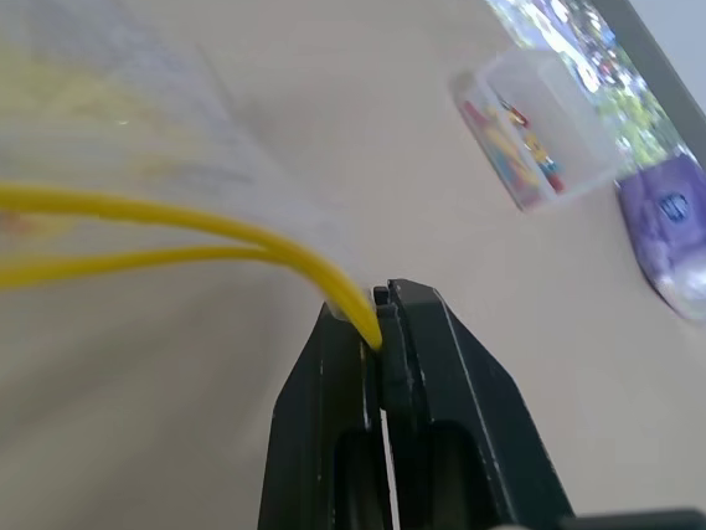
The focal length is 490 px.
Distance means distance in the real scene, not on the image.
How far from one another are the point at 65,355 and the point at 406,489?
0.072 metres

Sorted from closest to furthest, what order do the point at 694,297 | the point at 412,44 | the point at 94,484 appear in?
1. the point at 94,484
2. the point at 412,44
3. the point at 694,297

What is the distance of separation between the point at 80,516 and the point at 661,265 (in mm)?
389

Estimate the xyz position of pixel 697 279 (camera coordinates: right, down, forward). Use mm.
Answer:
(244, 10, 353)

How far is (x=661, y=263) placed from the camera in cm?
36.1

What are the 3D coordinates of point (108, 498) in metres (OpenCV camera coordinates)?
(-0.047, 0.045, 0.091)

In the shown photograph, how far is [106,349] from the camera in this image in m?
0.095

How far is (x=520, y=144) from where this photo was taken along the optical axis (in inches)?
10.73

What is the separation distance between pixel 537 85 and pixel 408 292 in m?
0.298

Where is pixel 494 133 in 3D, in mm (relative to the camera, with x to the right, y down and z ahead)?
(79, -74, 275)

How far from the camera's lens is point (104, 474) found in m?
0.092

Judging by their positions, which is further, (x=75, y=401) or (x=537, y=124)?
(x=537, y=124)

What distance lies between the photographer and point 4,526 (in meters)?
0.081

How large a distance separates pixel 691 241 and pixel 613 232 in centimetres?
5.9

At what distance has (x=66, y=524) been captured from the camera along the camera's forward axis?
8.6 centimetres

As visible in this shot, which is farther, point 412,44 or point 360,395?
point 412,44

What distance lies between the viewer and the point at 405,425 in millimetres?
64

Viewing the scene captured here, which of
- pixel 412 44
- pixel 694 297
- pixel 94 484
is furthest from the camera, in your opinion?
pixel 694 297

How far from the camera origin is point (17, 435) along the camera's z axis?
0.086 m

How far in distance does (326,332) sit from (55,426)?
59mm

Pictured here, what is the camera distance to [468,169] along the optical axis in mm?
249

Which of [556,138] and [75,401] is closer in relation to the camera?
[75,401]

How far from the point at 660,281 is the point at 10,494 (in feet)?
1.293
